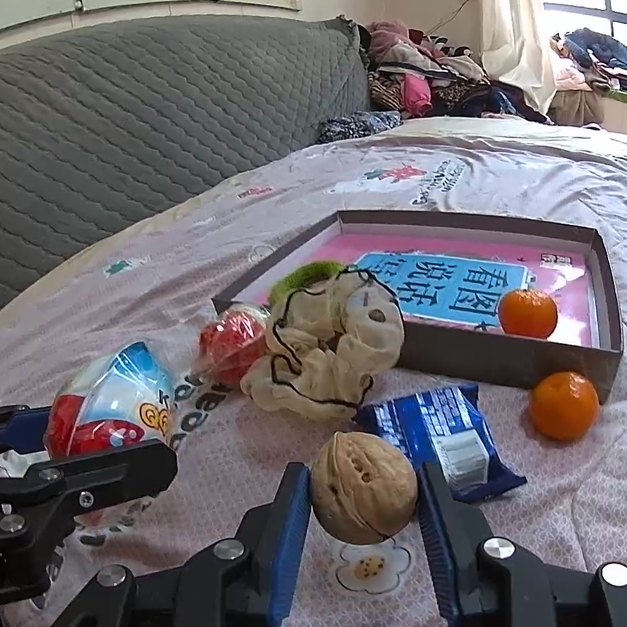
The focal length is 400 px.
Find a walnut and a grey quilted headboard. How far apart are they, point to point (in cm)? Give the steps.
Walnut: at (364, 486), depth ≈ 10.4 cm
Grey quilted headboard: at (77, 131), depth ≈ 55.8 cm
Gap across the image ≈ 80.7 cm
Depth gap = 55.8 − 10.4 = 45.4 cm
Distance = √(gap across the image² + depth gap²) = √(80.7² + 45.4²) = 92.6 cm
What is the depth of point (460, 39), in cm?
184.7
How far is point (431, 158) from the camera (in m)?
0.71
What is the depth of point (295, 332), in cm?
21.7
